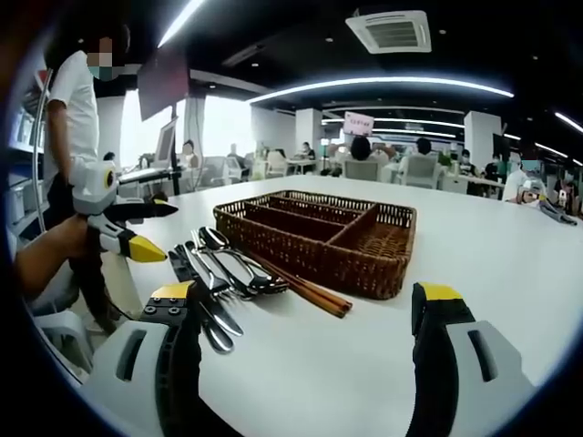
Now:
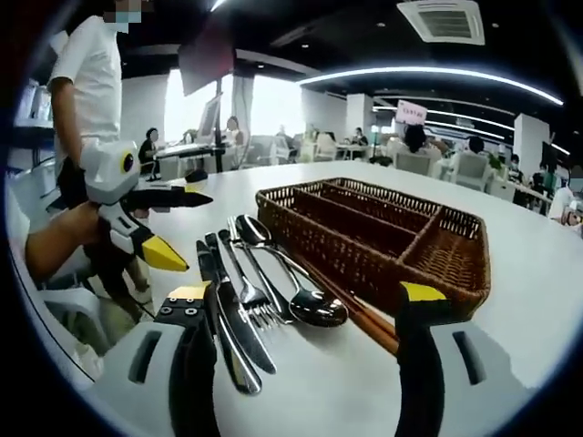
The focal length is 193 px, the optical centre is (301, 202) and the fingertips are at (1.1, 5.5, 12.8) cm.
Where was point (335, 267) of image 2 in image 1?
[281, 257]
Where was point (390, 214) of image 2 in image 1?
[328, 215]
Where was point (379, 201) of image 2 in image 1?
[319, 206]
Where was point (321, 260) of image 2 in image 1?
[269, 255]
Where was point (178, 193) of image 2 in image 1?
[150, 205]
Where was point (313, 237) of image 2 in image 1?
[263, 238]
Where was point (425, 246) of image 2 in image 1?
[360, 236]
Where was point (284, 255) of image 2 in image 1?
[241, 254]
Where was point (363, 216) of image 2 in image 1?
[302, 217]
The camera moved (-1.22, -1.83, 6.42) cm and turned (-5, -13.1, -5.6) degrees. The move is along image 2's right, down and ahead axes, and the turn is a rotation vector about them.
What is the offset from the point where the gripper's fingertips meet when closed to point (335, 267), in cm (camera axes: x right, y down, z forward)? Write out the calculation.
Same point in image 1: (281, 257)
Lens distortion: small
With the camera's turn undone = (281, 257) rotated by (5, 13.1, 5.6) degrees = (321, 239)
Parallax in y = 239 - 267 = -28 px
Pixels from centre = 239 - 202 = 37 px
Depth = (focal length × move down - pixels from centre × move ahead) / parallax = (193 × (-1.83) - 37 × 6.42) / (-28) = (-353.19 - 237.54) / (-28) = -590.73 / (-28) = 21.1 cm
Right of the camera ≈ 3.9 cm
Down from the camera ≈ 7.4 cm
From the fingertips = (right, down, depth) - fingertips = (3.9, 7.4, 21.1) - (1.1, 5.5, 12.8) = (2.8, 1.9, 8.3) cm
Between the fingers? no
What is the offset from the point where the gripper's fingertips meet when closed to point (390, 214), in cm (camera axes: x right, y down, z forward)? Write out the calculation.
Same point in image 1: (328, 215)
Lens distortion: too large to triangulate
Depth by eye ≈ 31.7 cm
Right of the camera ≈ 15.7 cm
Down from the camera ≈ 2.0 cm
From the fingertips = (right, down, depth) - fingertips = (15.7, 2.0, 31.7) - (1.1, 5.5, 12.8) = (14.6, -3.5, 18.9) cm
Between the fingers? no
